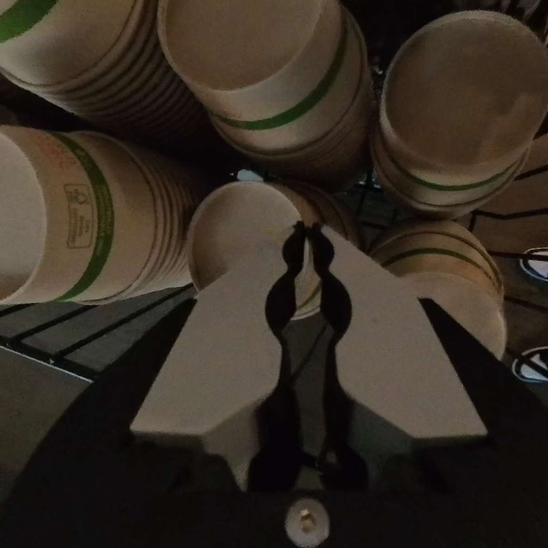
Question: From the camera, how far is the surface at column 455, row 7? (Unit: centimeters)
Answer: Maybe 28 centimeters.

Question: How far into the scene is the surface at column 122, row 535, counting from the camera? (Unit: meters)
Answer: The camera is 0.05 meters from the surface at column 122, row 535.

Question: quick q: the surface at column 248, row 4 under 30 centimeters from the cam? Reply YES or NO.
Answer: YES

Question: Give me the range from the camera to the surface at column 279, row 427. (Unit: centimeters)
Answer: The camera is 8 centimeters from the surface at column 279, row 427.

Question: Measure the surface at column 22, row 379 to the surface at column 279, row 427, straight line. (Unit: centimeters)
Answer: About 226 centimeters.

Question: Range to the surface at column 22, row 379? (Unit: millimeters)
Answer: 1936 millimeters from the camera.

